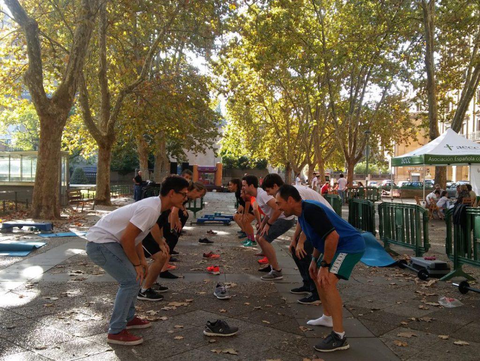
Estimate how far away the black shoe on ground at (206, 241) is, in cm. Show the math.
Edges: (198, 240), (213, 241)
Real size parallel to the image plane ≈ 35.6 cm
Size in the image = √((213 - 198)² + (241 - 240)²) = 15 px
Focal length ≈ 460 px
Distance from the camera = focal length · real size / size in the image = 460 · 35.6 / 15 = 1091.7 cm
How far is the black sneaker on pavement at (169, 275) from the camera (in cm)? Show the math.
Edges: (159, 275), (178, 276)
Real size parallel to the image plane ≈ 30.5 cm
Size in the image = √((178 - 159)² + (276 - 275)²) = 19 px
Distance from the camera = focal length · real size / size in the image = 460 · 30.5 / 19 = 738.4 cm
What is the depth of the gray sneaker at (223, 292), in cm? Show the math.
Edges: (213, 294), (229, 294)
Real size parallel to the image plane ≈ 21.1 cm
Size in the image = 229 - 213 = 16 px
Distance from the camera = focal length · real size / size in the image = 460 · 21.1 / 16 = 606.6 cm
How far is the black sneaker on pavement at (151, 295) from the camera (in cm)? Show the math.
Edges: (137, 293), (163, 296)
Real size parallel to the image plane ≈ 33.2 cm
Size in the image = √((163 - 137)² + (296 - 293)²) = 26 px
Distance from the camera = focal length · real size / size in the image = 460 · 33.2 / 26 = 587.4 cm
